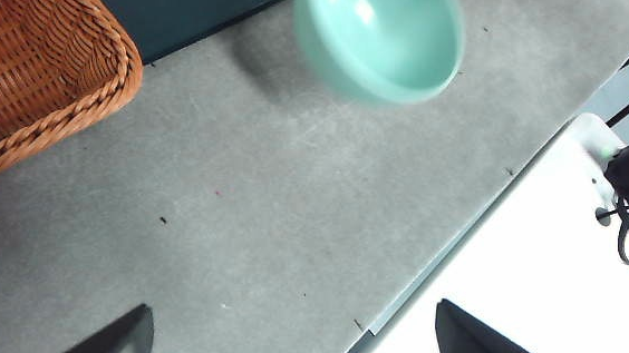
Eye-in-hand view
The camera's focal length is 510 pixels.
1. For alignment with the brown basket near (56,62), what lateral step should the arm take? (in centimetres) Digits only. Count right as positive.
-16.3
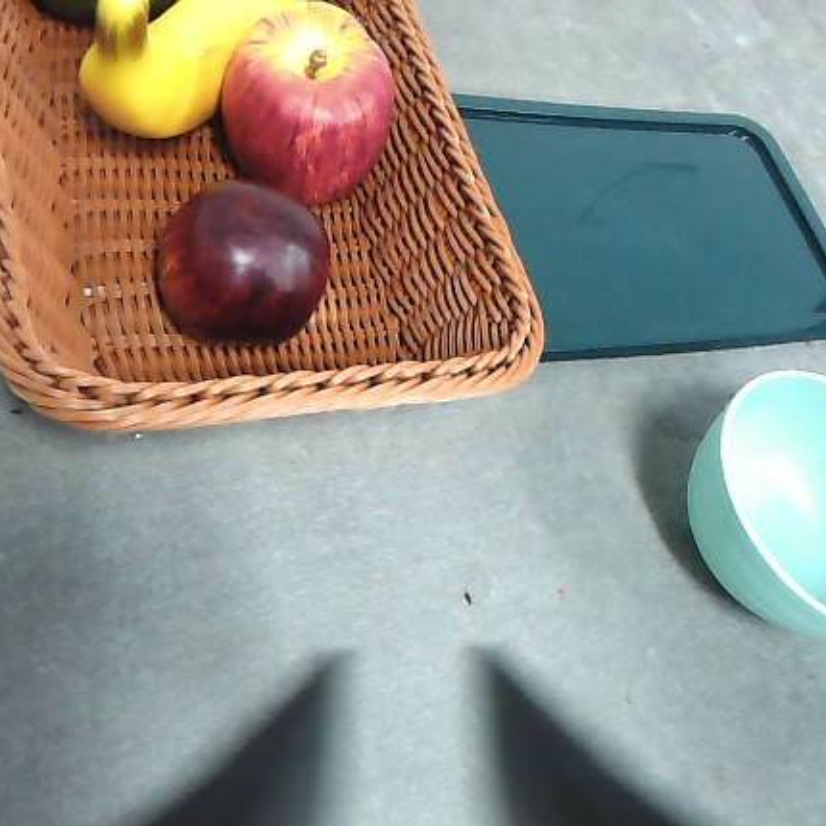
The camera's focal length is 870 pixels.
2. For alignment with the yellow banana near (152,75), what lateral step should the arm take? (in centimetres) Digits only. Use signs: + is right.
-9.7
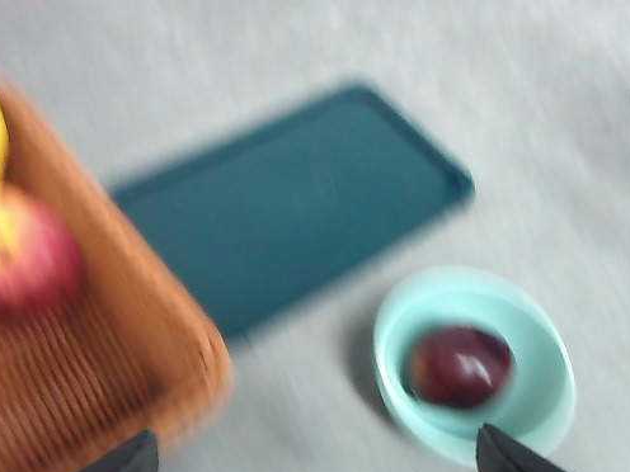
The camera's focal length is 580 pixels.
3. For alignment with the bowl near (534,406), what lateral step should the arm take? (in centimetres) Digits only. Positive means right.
+13.0
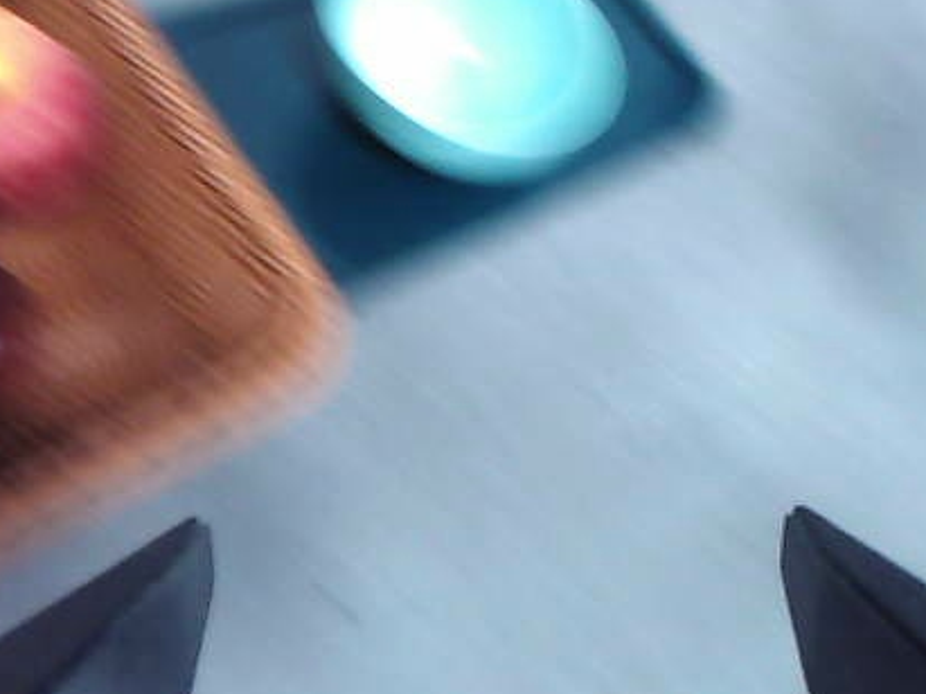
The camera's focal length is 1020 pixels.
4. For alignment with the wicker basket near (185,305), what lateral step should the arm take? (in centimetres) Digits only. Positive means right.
-11.9
